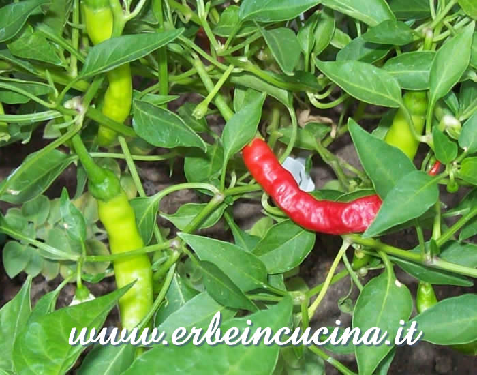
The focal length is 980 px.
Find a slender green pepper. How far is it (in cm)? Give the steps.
Location: (120, 238)
Endpoints: (77, 135), (144, 316)
Apparent size = √((144 - 77)² + (316 - 135)²) = 193 px
Physical size ≈ 9.6 cm
Depth = focal length × physical size / apparent size = 980 × 9.6 / 193 = 48.7 cm
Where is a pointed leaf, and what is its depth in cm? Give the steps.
Location: (229, 260)
Endpoints: (179, 233), (265, 281)
Apparent size = √((265 - 179)² + (281 - 233)²) = 98 px
Physical size ≈ 4.5 cm
Depth = focal length × physical size / apparent size = 980 × 4.5 / 98 = 45.0 cm
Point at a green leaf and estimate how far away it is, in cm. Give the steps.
Location: (125, 50)
Endpoints: (81, 71), (183, 30)
Apparent size = √((183 - 81)² + (71 - 30)²) = 110 px
Physical size ≈ 4.8 cm
Depth = focal length × physical size / apparent size = 980 × 4.8 / 110 = 42.8 cm
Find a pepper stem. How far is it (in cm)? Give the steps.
Location: (88, 161)
Endpoints: (73, 136), (100, 183)
Apparent size = √((100 - 73)² + (183 - 136)²) = 54 px
Physical size ≈ 2.6 cm
Depth = focal length × physical size / apparent size = 980 × 2.6 / 54 = 47.2 cm
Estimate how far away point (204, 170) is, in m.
0.518
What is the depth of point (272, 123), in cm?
57.8
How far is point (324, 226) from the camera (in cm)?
49.7
